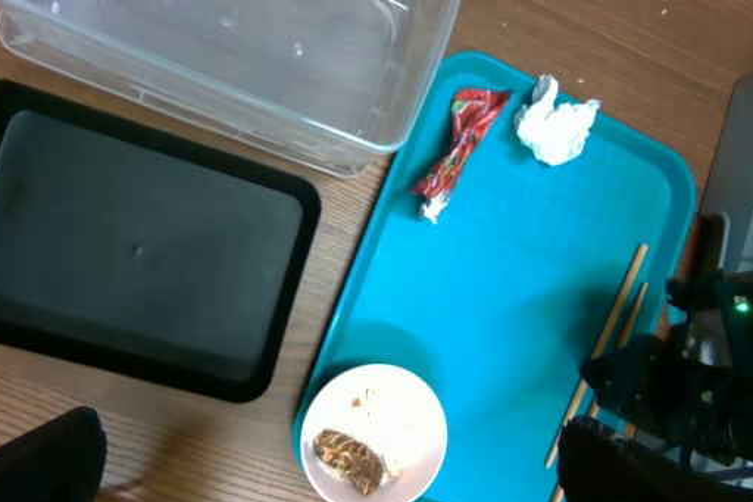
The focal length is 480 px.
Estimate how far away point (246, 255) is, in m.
0.409
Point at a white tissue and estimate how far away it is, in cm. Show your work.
Position in the image: (553, 130)
Edges: (522, 106), (585, 139)
Apparent size = √((585 - 522)² + (139 - 106)²) = 71 px
Real size ≈ 6.6 cm
Depth = focal length · real size / apparent size = 480 · 6.6 / 71 = 44.6 cm
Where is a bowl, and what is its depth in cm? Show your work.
Position in the image: (377, 404)
Edges: (300, 439), (446, 439)
Apparent size = 446 - 300 = 146 px
Real size ≈ 12.2 cm
Depth = focal length · real size / apparent size = 480 · 12.2 / 146 = 40.1 cm
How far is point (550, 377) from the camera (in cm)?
45.8
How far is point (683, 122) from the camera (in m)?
0.494
